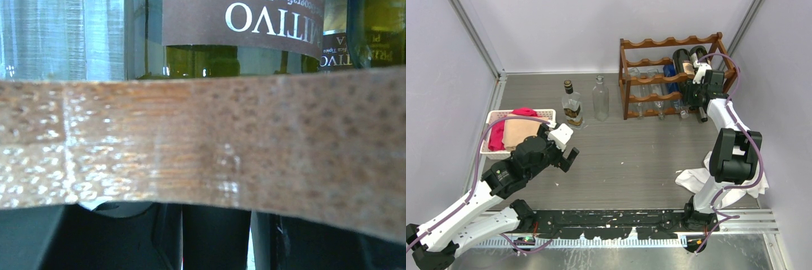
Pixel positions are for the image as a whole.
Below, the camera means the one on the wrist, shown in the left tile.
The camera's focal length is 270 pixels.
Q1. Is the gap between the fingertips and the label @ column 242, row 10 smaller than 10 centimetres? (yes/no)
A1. Yes

